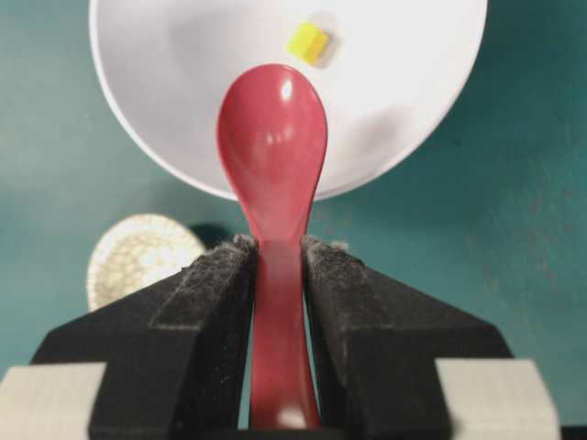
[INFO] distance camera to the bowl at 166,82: 25.8 cm
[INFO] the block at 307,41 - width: 1.4 cm
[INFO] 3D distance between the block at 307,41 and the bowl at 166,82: 6.4 cm
